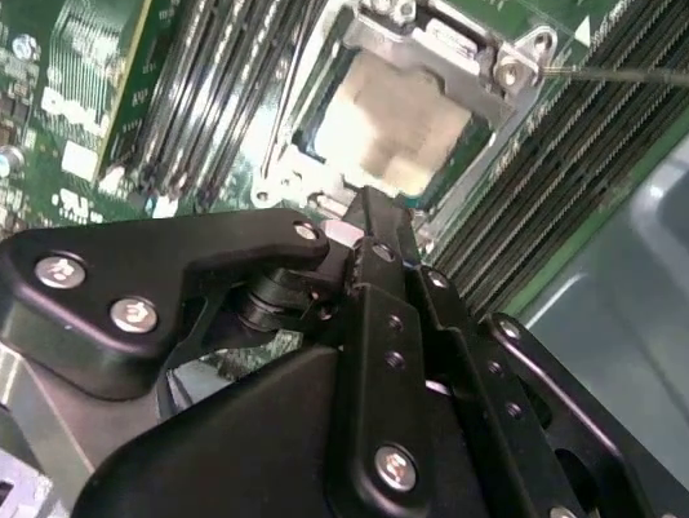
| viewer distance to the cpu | 172 mm. |
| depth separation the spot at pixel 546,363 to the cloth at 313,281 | No cloth in this image. |
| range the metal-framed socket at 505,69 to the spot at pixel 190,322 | 128 mm. |
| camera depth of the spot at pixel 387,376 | 82 mm. |
